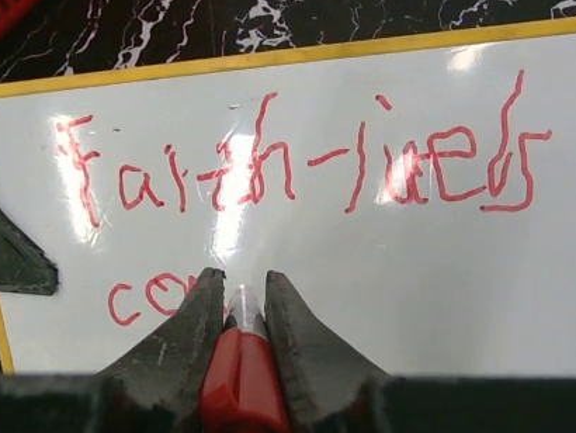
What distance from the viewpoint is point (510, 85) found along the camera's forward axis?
0.218 metres

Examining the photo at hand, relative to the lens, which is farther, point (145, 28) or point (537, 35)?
point (145, 28)

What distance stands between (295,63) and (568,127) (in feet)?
0.360

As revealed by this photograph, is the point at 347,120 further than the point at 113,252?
No

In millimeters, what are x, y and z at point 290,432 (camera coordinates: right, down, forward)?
(0, 28, 70)

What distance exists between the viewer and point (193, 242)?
242mm

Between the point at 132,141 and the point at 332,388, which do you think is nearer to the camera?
the point at 332,388

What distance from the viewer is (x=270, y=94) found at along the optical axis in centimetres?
22.5

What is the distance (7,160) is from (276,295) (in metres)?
0.176

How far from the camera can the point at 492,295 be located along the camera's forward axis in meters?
0.237

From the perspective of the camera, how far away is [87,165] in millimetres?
238

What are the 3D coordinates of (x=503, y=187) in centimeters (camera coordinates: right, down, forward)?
(8.7, -1.2, 22.7)

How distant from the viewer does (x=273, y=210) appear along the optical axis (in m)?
0.236

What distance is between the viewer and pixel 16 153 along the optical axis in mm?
239

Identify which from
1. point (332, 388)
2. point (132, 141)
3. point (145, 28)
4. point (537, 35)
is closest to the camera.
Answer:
point (332, 388)

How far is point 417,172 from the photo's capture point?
0.228m

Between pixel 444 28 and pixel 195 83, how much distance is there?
26.0 centimetres

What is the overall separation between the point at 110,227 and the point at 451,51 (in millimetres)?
161

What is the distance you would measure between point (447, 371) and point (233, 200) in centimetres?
11.9

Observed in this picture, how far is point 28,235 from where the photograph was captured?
9.75 inches

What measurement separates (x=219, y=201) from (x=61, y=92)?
3.28 inches

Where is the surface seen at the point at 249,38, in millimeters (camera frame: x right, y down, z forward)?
(-32, -144, 443)

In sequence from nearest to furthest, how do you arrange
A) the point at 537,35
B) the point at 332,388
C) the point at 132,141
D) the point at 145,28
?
the point at 332,388
the point at 537,35
the point at 132,141
the point at 145,28
